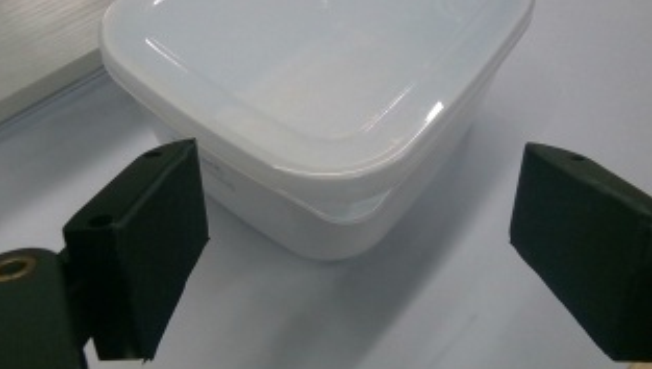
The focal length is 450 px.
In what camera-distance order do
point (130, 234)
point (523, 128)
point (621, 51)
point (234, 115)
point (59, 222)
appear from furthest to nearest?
point (621, 51) > point (523, 128) > point (59, 222) > point (234, 115) > point (130, 234)

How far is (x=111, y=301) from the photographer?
0.074 m

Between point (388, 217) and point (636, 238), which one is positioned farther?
point (388, 217)

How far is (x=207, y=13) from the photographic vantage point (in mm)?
149

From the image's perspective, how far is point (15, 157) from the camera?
0.191 metres

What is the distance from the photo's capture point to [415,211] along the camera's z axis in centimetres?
17.7

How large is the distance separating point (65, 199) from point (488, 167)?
0.565 feet

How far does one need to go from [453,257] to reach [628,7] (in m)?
0.190

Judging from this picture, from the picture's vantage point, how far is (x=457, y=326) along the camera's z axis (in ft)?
0.501

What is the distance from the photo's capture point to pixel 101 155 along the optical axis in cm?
19.2

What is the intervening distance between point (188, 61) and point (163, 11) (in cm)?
2.3

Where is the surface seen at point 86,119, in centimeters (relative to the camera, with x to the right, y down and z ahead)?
(-10.7, -2.9, 20.2)

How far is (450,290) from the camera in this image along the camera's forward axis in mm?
160

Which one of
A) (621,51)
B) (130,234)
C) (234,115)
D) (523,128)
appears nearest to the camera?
(130,234)

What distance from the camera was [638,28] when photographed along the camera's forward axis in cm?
23.6

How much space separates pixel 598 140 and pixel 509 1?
0.286 ft

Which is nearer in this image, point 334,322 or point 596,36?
point 334,322

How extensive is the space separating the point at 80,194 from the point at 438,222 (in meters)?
0.142

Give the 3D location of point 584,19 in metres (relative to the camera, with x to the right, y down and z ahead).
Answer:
(0.139, -0.088, 0.239)

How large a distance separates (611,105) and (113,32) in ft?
0.688

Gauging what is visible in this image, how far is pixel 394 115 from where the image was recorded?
0.402 ft

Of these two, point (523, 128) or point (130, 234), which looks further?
point (523, 128)

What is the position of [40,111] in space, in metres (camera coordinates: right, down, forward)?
(-0.128, -0.033, 0.202)
